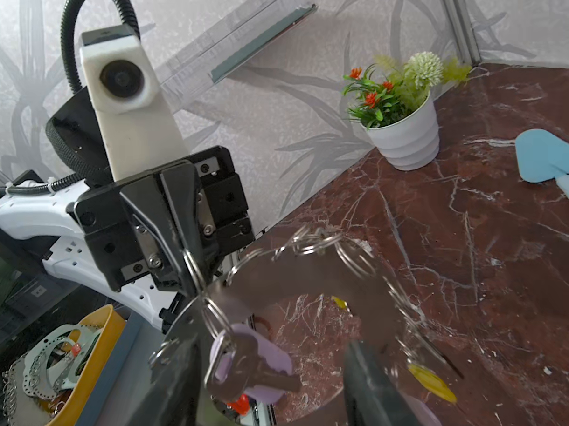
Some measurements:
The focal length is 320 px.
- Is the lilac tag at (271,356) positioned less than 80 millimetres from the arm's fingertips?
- yes
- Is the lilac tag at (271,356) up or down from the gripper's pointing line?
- down
